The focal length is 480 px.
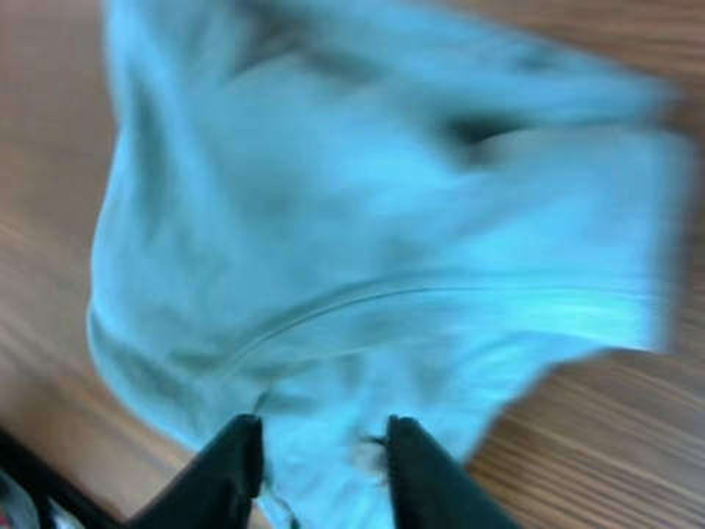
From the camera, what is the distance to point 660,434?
6.07 inches

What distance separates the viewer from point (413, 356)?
0.163 meters

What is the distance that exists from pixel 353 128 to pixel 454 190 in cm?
3.9

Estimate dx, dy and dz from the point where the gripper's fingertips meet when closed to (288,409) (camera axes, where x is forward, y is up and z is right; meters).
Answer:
(0.091, -0.022, -0.019)

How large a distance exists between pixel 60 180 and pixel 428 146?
0.226 meters

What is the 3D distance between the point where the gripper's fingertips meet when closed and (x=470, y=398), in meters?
0.081

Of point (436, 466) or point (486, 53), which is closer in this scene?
point (436, 466)

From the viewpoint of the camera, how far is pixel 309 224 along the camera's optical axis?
171 millimetres

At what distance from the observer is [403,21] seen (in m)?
0.150

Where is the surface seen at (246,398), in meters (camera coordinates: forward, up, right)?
(0.195, -0.056, -0.044)

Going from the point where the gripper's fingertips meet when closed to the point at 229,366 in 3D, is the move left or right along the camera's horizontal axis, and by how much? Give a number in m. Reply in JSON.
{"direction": "left", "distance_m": 0.046}

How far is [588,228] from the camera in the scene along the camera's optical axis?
0.440 ft

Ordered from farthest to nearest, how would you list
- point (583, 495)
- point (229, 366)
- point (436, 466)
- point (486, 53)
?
point (229, 366)
point (583, 495)
point (486, 53)
point (436, 466)

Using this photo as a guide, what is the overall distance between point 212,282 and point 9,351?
28.0 cm

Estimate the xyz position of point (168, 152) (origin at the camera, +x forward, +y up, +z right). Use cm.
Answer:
(19.1, 4.6, -7.6)

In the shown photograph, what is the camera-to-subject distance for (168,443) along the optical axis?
0.947 ft

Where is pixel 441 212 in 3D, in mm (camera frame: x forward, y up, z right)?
(147, 16, 27)

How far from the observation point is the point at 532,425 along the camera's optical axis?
6.82 inches

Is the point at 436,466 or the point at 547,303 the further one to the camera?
the point at 547,303

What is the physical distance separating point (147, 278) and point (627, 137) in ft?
0.617

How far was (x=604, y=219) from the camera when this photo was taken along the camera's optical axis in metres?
0.133

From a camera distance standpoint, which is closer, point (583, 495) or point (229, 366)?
point (583, 495)

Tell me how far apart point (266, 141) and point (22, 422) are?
37.9 cm

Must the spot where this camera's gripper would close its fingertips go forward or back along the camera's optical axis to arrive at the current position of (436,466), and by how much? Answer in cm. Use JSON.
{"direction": "back", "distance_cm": 2.4}

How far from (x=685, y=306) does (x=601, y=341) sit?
24 millimetres

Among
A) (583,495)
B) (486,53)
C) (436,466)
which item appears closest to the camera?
(436,466)

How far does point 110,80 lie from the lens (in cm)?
22.2
